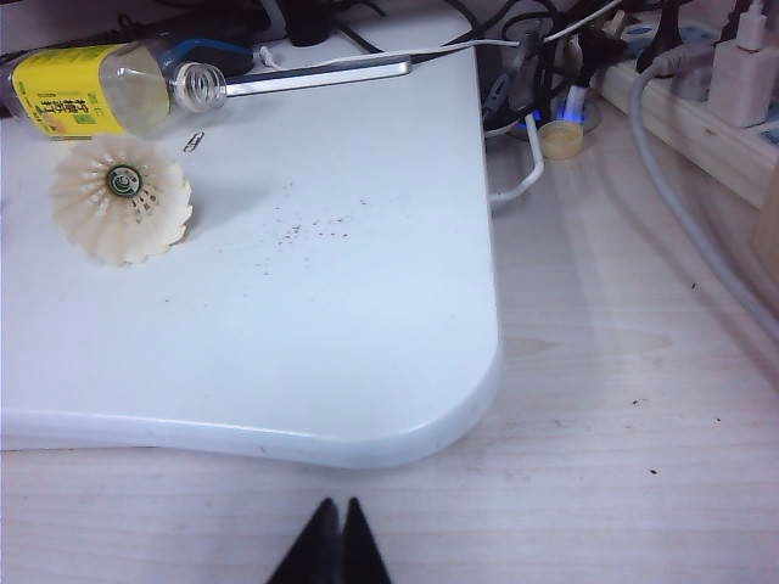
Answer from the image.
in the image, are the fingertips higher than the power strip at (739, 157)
no

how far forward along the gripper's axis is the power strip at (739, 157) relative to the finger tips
25.2 centimeters

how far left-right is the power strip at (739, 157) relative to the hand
right 19.9 centimeters

